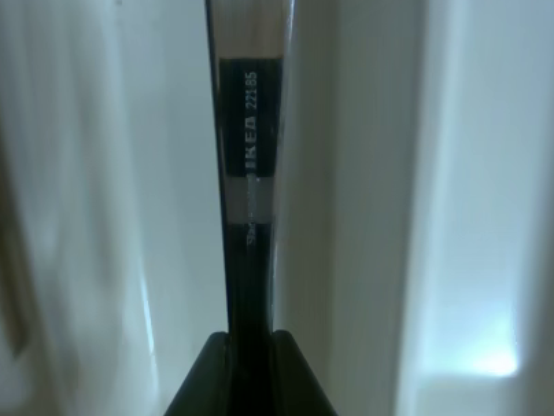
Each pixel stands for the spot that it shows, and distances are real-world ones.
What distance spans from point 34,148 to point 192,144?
54 millimetres

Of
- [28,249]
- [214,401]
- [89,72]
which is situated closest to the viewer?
[214,401]

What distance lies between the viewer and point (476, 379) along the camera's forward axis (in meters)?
0.193

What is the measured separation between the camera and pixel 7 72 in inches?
5.41

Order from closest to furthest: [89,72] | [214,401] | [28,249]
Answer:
[214,401] < [89,72] < [28,249]

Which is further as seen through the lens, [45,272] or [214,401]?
[45,272]

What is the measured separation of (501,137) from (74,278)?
0.163 metres

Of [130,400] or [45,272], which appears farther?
[130,400]

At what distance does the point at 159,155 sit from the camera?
0.494ft

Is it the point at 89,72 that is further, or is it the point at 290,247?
the point at 290,247

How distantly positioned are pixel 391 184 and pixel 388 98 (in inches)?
1.20

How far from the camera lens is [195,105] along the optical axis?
0.478 ft

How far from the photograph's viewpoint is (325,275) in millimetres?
171

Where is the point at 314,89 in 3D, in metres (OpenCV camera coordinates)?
(0.012, -0.039, 0.147)

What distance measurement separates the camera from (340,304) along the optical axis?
176mm

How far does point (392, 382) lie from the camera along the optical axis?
19.0cm

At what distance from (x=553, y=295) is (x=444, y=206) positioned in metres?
0.062

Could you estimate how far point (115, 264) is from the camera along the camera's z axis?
0.163 m

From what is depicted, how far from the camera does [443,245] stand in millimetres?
171

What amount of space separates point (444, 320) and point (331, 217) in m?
0.066

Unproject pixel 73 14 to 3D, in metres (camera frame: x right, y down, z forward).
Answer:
(-0.063, -0.060, 0.132)

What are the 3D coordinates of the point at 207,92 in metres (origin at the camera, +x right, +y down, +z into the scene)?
(-0.023, -0.038, 0.145)

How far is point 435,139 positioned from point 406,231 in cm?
3.5
